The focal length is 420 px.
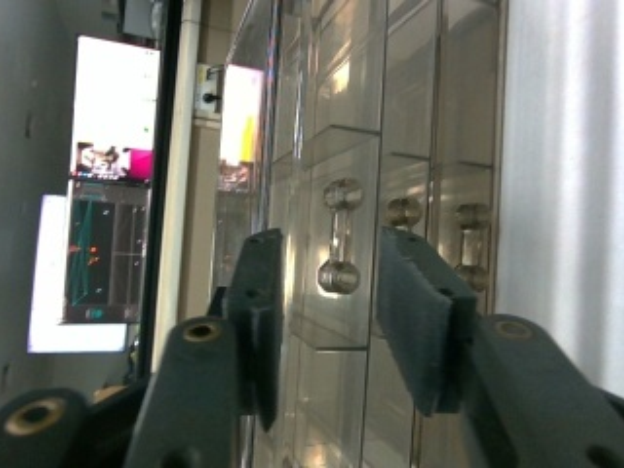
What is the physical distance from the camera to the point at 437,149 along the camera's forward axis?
0.175 m

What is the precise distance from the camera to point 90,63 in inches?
60.32

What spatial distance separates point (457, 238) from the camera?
17.6cm

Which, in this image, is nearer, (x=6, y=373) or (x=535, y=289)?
(x=535, y=289)

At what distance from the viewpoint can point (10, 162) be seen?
3.141m

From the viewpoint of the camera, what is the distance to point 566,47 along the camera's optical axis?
0.532 ft

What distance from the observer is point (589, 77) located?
0.153 m

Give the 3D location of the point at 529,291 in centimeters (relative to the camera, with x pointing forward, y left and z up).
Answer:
(16.9, -8.5, -2.3)

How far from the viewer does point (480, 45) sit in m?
0.184

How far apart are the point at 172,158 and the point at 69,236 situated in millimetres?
684

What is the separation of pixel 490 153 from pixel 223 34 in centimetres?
149.3

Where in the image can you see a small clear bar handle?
(338, 234)

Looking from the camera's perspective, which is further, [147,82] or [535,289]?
[147,82]

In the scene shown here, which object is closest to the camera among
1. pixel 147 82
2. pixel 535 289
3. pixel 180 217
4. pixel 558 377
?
pixel 558 377

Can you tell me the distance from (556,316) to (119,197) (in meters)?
1.610

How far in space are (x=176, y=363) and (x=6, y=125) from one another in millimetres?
3852

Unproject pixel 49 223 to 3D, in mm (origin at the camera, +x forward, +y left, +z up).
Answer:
(3030, 1934, 79)

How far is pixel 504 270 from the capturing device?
7.15 inches
